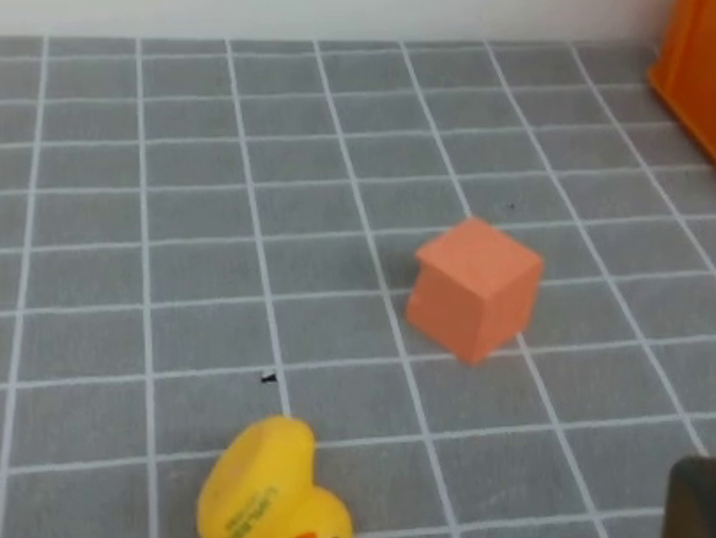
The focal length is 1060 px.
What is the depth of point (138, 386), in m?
0.401
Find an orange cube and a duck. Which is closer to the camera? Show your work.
Orange cube: at (476, 285), depth ≈ 40.3 cm
Duck: at (260, 503), depth ≈ 31.8 cm
Comparison: 31.8 < 40.3
Closer to the camera: duck
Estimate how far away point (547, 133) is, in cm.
55.9
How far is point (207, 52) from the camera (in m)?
0.603
